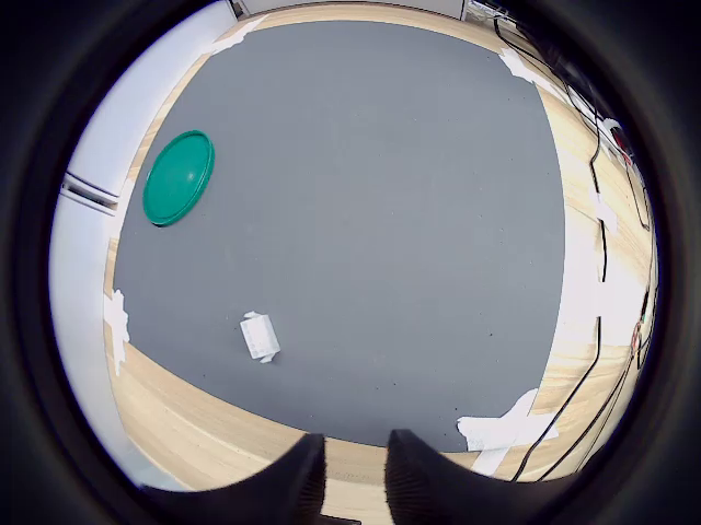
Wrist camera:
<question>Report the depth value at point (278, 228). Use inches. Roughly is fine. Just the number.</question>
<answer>8</answer>
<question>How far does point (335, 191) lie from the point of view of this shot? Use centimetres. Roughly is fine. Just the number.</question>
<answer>19</answer>
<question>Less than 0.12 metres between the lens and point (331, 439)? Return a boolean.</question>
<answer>False</answer>
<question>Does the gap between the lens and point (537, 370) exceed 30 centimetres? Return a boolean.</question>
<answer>False</answer>
